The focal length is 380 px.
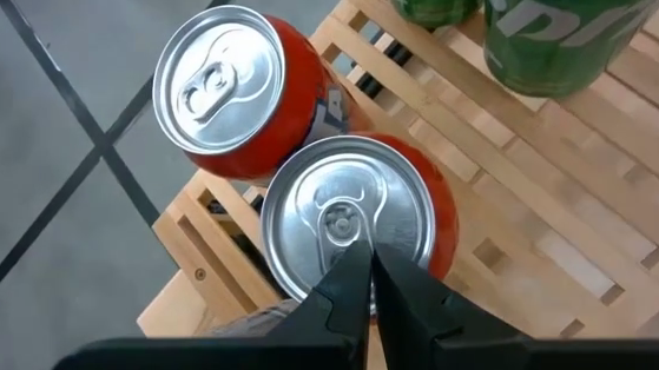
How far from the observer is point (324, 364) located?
3.4 centimetres

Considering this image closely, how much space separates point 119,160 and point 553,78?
5.767 ft

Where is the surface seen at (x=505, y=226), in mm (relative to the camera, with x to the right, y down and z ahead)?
(96, 23, 206)

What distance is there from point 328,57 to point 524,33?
0.454ft

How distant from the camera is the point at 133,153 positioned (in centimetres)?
160.2

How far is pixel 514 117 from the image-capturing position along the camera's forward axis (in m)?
0.211

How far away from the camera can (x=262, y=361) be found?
1.35 inches

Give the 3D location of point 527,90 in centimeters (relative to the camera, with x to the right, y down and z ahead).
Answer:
(10.1, -4.8, 19.2)

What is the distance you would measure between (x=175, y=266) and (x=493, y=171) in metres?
1.479

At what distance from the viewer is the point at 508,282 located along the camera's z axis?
203mm

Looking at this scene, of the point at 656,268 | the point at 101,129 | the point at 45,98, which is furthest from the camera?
the point at 45,98

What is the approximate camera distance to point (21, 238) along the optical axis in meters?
1.791

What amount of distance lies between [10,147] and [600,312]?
94.56 inches

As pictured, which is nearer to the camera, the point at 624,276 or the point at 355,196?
the point at 355,196

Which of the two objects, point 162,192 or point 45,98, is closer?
point 162,192

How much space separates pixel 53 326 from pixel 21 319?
0.206m

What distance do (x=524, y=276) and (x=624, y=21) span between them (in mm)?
129

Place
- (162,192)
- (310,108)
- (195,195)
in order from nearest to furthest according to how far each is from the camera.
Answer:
1. (310,108)
2. (195,195)
3. (162,192)

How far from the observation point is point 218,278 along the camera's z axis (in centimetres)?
26.0

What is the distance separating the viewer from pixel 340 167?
11.6 centimetres

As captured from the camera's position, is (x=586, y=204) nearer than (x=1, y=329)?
Yes

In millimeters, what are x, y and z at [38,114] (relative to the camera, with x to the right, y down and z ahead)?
(-1379, -331, 1824)

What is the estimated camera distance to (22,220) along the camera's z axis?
1.797 meters
